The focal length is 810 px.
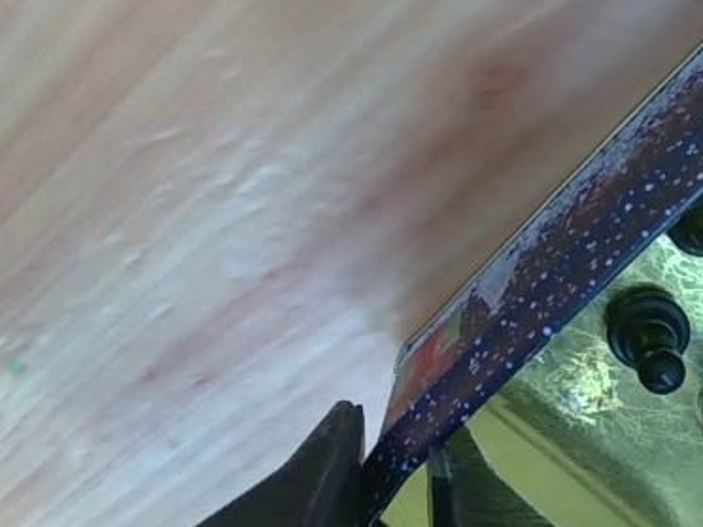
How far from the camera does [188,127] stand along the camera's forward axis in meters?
0.16

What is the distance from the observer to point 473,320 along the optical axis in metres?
0.13

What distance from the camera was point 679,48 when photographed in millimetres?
143

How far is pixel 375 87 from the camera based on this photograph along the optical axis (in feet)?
0.51

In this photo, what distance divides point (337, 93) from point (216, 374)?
67 mm

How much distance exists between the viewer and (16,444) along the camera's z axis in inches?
7.73

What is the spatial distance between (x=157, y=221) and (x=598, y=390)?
0.314ft

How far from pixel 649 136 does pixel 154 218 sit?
0.10m

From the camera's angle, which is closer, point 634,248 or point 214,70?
point 634,248

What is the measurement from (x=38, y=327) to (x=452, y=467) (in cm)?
11.4

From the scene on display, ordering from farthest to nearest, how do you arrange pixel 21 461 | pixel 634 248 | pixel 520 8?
pixel 21 461 → pixel 520 8 → pixel 634 248

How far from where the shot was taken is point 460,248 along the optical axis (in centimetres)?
16.2

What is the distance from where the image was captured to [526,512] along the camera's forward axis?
9.0 centimetres

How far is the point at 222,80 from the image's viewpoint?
6.28 inches

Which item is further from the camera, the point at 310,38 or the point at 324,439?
the point at 310,38

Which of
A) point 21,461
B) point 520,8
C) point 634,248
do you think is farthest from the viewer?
point 21,461

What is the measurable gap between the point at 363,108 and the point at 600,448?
0.273 feet

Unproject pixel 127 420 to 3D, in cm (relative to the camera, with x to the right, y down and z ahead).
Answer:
(-5.0, 3.6, 18.9)

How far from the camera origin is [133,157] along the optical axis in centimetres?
16.8

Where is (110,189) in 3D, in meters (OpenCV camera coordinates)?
(-0.048, -0.015, 0.171)

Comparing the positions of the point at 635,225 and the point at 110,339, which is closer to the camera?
the point at 635,225

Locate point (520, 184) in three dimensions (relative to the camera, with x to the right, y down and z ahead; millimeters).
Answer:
(33, -15, 156)

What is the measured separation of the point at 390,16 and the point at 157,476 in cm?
11.7
